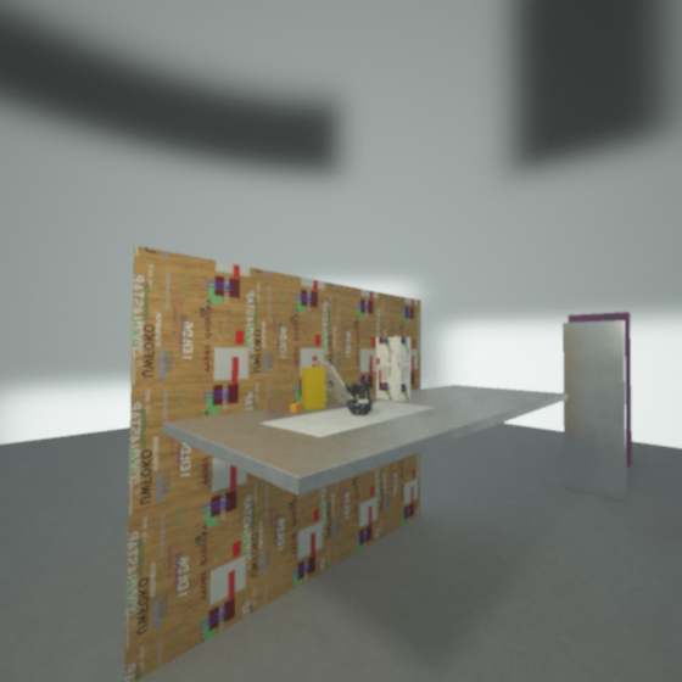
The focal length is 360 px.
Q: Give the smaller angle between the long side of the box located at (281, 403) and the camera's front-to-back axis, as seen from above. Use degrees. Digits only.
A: 64
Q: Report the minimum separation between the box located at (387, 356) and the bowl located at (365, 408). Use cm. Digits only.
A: 29.0
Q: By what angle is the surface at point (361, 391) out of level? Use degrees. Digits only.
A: 89
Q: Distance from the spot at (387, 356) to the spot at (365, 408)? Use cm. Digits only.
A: 41.2
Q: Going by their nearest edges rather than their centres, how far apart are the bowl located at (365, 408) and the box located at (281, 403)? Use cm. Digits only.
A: 18.1
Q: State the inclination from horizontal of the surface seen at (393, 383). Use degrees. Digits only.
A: 90
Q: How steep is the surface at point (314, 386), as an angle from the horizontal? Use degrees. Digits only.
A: 90
